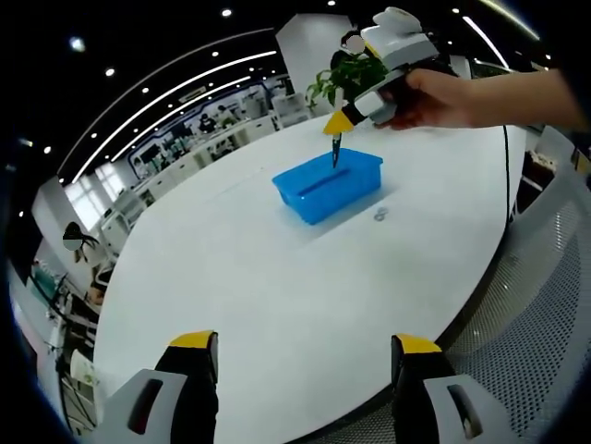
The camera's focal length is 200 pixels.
Q1. Distance of the surface at column 271, row 188 from the lens?
A1. 43.5 centimeters.

Q2. How far from the camera would you say the surface at column 381, row 316 is?
A2. 17.0 centimeters.

Q3. Which of these is closer to the viewer: the surface at column 261, row 189 or the surface at column 303, row 299?
A3. The surface at column 303, row 299.

Q4. Camera-to-surface at column 173, row 220 range?
A4. 50.9 centimeters.

Q5. Does the surface at column 419, row 153 appear closer to the camera than the surface at column 352, row 203 in this picture? True or false?
A5. False.

